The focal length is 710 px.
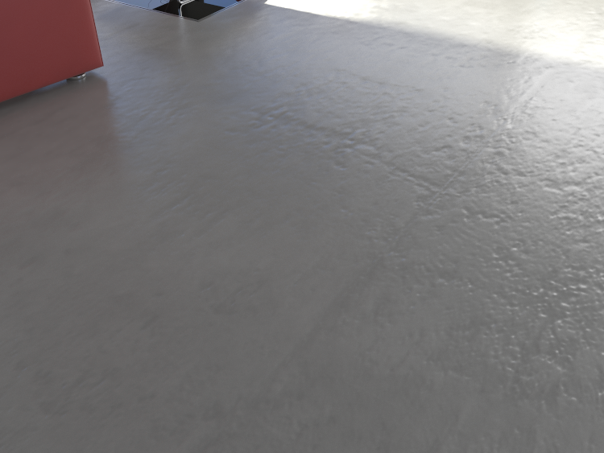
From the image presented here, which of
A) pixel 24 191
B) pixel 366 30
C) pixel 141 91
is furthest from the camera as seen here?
pixel 366 30

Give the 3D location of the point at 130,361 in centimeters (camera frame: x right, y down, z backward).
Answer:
(-55, 44, -231)

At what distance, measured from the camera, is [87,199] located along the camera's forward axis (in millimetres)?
3093

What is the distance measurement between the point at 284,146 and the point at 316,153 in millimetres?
164

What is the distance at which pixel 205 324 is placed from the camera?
96.0 inches

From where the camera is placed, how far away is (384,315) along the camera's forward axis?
8.02 feet

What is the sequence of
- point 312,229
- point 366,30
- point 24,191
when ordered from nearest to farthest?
point 312,229
point 24,191
point 366,30

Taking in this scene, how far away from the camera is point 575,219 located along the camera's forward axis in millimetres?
2867

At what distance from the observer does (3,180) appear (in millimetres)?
3243

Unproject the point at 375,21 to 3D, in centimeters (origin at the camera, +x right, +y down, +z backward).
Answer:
(49, -137, -476)

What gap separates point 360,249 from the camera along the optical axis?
2747 mm

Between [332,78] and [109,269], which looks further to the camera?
[332,78]

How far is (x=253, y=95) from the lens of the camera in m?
3.89

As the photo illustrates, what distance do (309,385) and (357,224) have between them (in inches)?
34.4

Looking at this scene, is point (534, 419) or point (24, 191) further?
point (24, 191)

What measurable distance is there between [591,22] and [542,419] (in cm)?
342

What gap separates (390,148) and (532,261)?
0.98 meters

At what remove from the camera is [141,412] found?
2140 millimetres

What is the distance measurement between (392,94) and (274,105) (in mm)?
644

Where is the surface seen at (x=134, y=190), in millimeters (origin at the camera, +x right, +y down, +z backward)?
(-734, -158, -3144)

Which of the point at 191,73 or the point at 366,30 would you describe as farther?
the point at 366,30

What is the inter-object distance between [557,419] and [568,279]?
0.66 m

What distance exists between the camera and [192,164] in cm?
331
